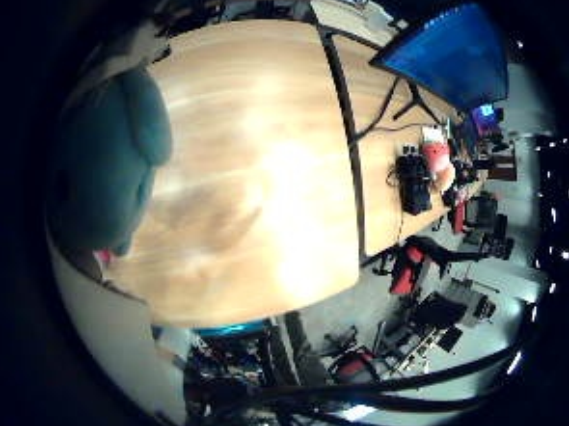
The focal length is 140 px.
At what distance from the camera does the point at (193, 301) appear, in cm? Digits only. 26.9
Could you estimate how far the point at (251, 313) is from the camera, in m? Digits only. 0.296
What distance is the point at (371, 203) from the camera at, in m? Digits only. 0.349
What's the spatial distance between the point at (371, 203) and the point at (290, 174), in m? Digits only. 0.251
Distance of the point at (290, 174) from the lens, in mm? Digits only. 255
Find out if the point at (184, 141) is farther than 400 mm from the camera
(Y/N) N
